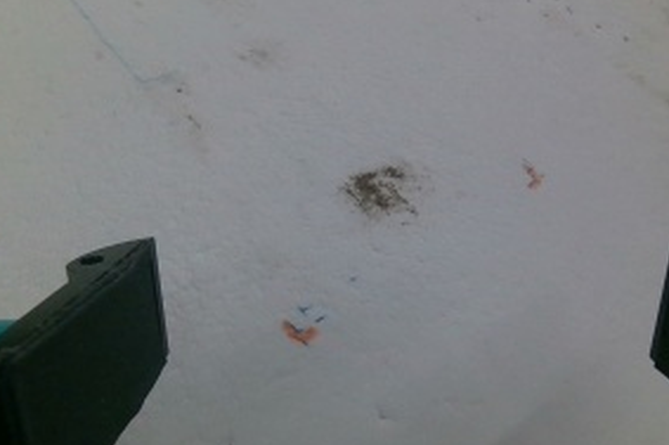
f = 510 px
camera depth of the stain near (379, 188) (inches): 6.3
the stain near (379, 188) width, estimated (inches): 0.8
